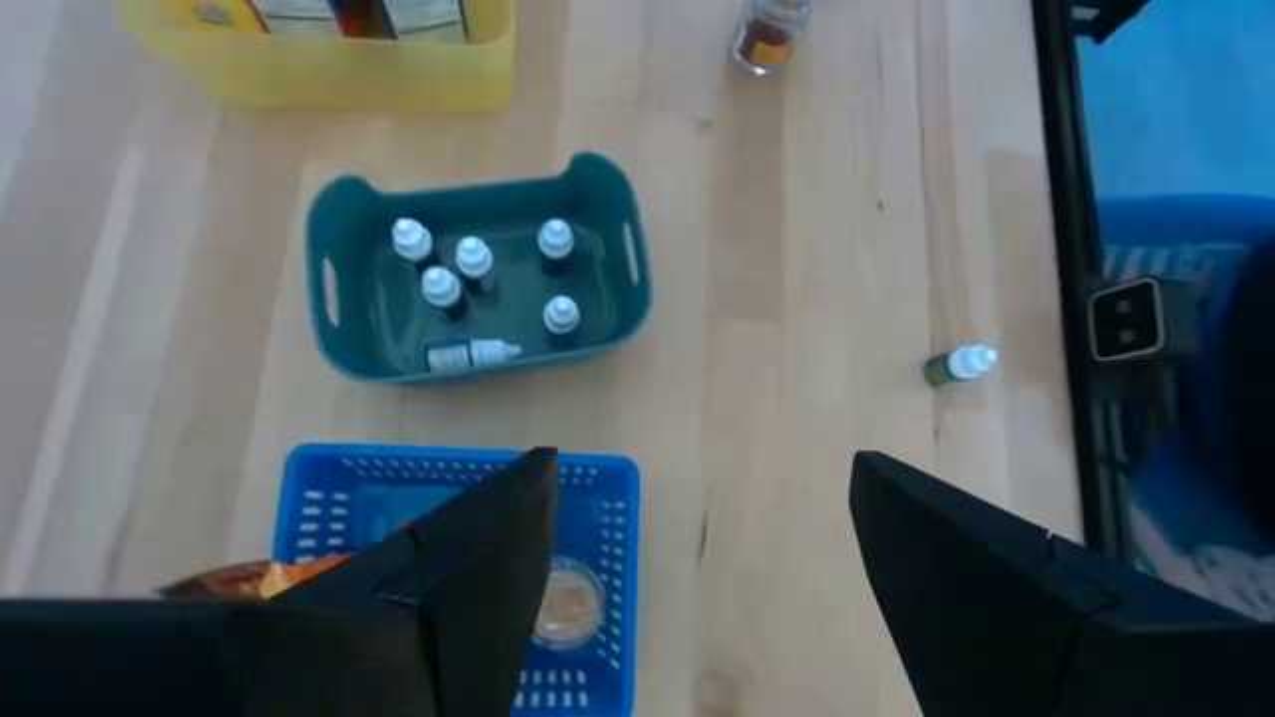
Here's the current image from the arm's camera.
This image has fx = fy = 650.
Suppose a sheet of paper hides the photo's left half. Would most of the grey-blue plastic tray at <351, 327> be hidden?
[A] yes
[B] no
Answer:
A
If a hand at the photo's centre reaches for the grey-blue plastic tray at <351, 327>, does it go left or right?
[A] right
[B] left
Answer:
B
